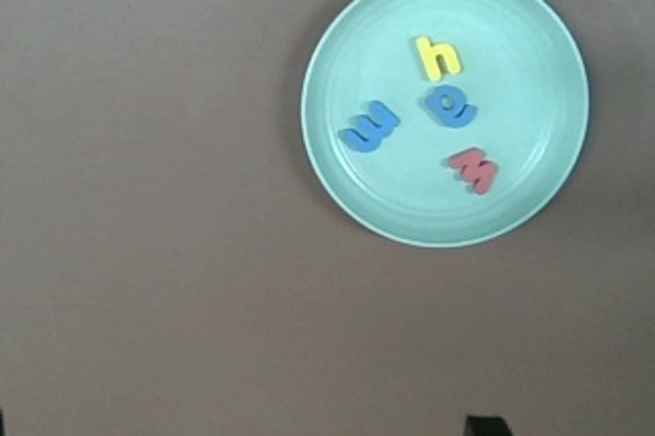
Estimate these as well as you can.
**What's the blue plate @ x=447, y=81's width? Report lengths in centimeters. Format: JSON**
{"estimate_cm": 19.8}

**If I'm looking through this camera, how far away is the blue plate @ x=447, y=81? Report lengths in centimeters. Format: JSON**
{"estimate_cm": 56.0}

